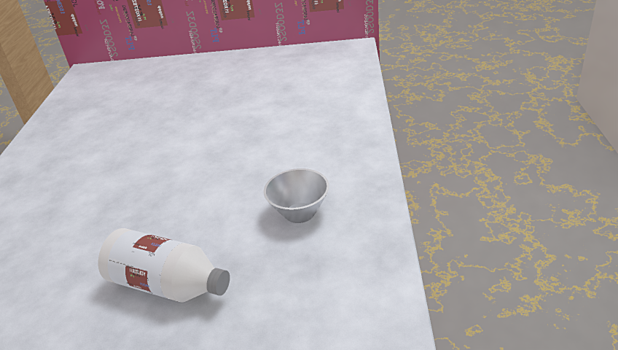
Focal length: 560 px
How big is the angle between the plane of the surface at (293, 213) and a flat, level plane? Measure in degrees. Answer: 64
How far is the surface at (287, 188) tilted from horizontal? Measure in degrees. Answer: 62
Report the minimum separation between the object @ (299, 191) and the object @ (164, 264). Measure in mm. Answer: 111
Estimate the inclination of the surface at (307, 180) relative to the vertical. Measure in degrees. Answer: 27
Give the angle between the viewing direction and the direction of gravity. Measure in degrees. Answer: 54
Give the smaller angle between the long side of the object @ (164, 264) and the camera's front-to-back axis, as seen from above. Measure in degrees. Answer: 63
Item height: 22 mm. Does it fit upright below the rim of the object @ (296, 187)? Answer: Yes
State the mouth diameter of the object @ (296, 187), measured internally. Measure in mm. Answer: 84
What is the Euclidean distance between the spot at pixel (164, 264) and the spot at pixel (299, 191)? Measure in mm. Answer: 234
